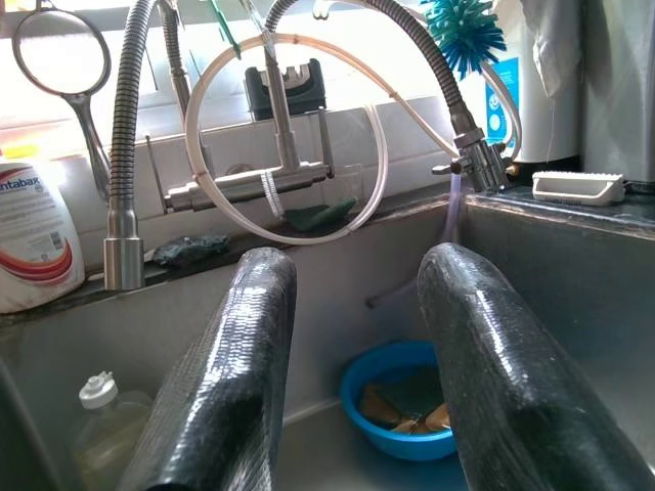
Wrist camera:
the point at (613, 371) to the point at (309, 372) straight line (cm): 31
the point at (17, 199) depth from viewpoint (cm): 36
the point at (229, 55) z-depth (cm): 41
